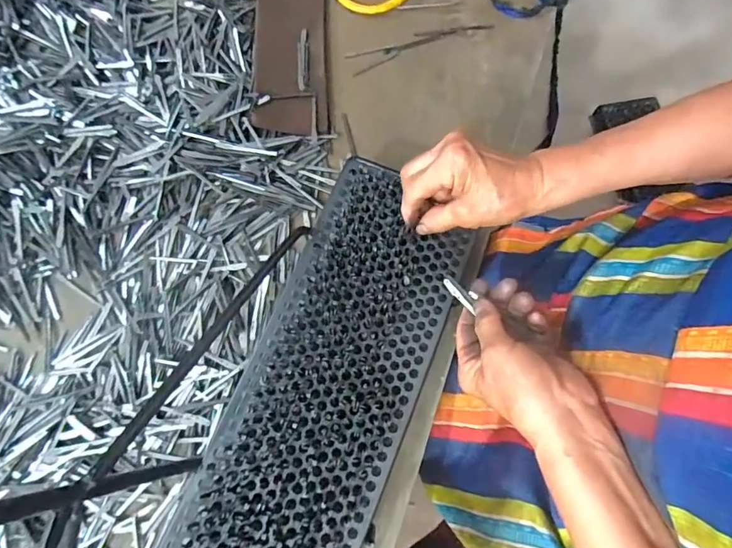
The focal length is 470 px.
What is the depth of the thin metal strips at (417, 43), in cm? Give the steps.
Edge pixels: (352, 71), (492, 24)
Actual size ≈ 18.7 cm
Apparent size = √((492 − 352)² + (71 − 24)²) = 148 px
Depth = focal length × actual size ÷ apparent size = 470 × 18.7 ÷ 148 = 59.4 cm
